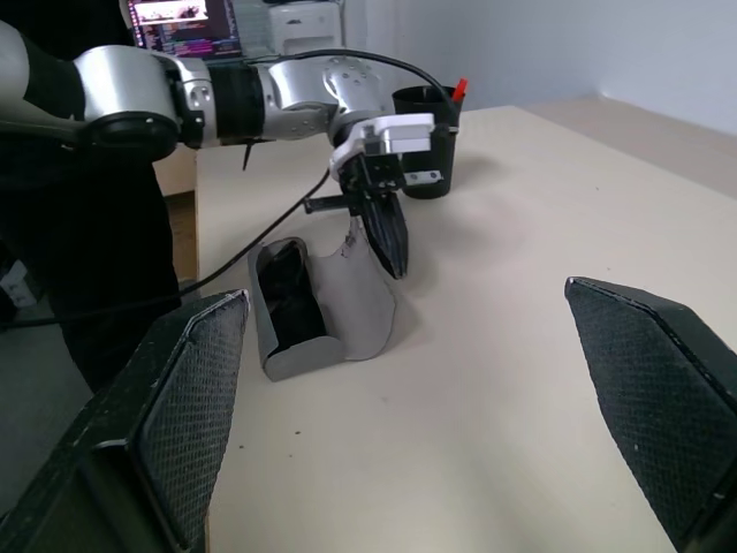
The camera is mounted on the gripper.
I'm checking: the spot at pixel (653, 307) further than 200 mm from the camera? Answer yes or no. no
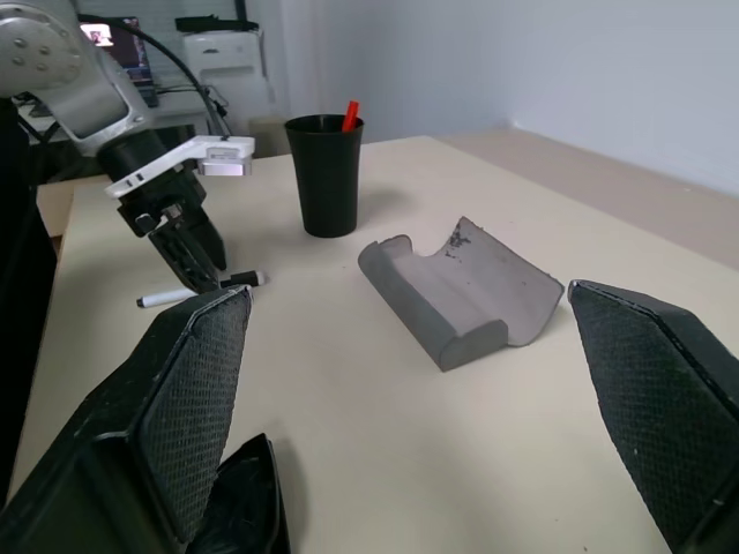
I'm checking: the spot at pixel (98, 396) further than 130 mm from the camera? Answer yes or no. no
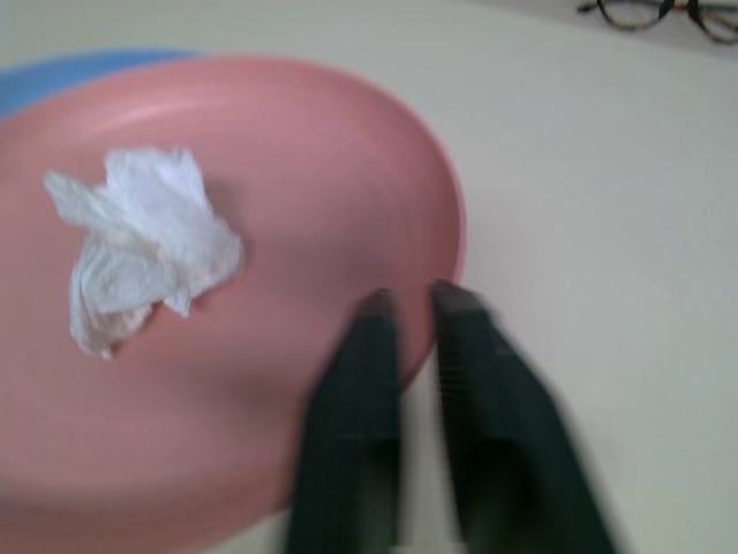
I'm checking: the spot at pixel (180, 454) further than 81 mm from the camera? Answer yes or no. yes
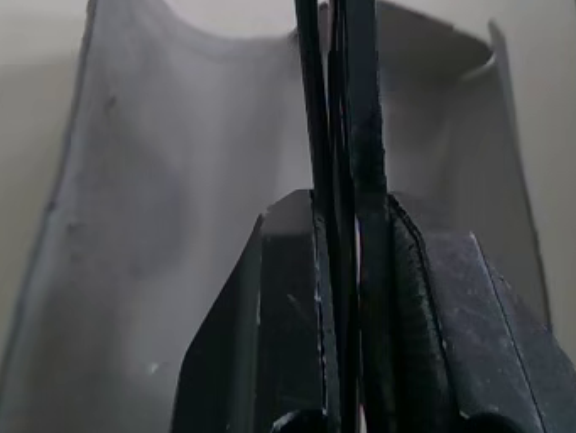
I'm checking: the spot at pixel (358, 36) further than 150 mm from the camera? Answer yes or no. no
